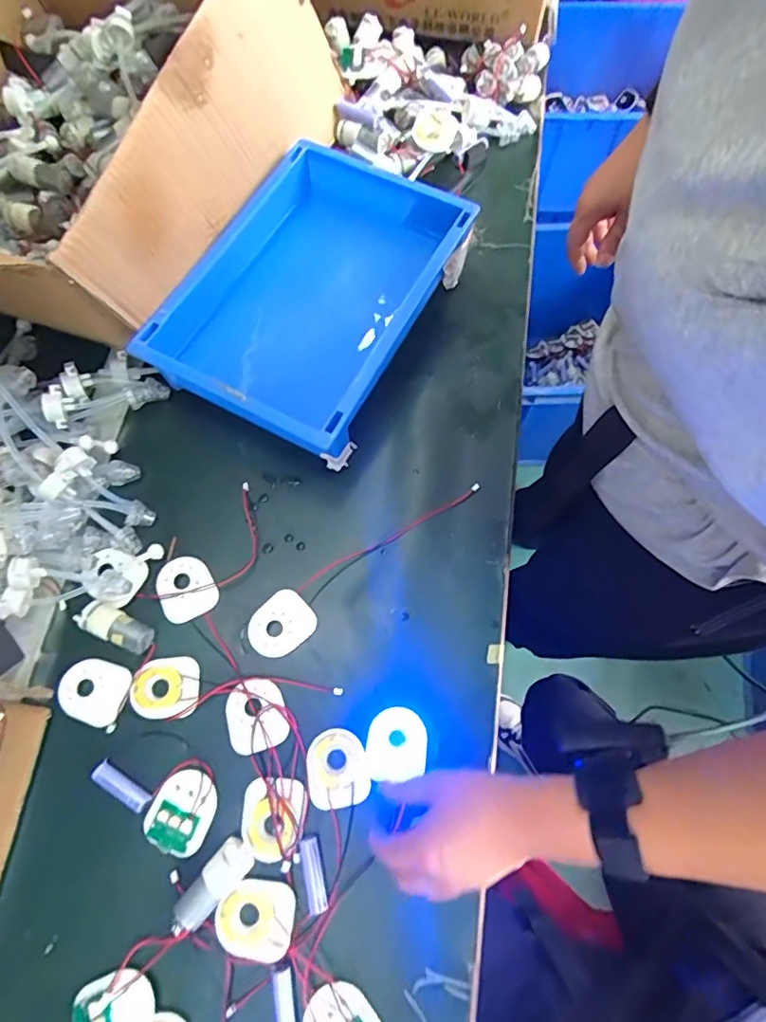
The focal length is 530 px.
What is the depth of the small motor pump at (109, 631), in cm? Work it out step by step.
Edge pixels: (80, 612), (152, 644)
True span ≈ 7.0 cm
Span in the image = √((152 − 80)² + (644 − 612)²) = 79 px
Distance from the camera = focal length × true span / span in the image = 530 × 7.0 / 79 = 47.0 cm
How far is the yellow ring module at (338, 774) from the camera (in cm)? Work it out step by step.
Edge pixels: (336, 727), (336, 811)
True span ≈ 6.8 cm
Span in the image = 811 − 727 = 84 px
Distance from the camera = focal length × true span / span in the image = 530 × 6.8 / 84 = 42.9 cm
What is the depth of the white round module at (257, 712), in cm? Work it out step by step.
Edge pixels: (255, 678), (255, 754)
True span ≈ 6.5 cm
Span in the image = 754 − 678 = 76 px
Distance from the camera = focal length × true span / span in the image = 530 × 6.5 / 76 = 45.3 cm
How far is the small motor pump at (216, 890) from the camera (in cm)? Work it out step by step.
Edge pixels: (248, 844), (173, 934)
True span ≈ 8.9 cm
Span in the image = √((248 − 173)² + (934 − 844)²) = 117 px
Distance from the camera = focal length × true span / span in the image = 530 × 8.9 / 117 = 40.3 cm
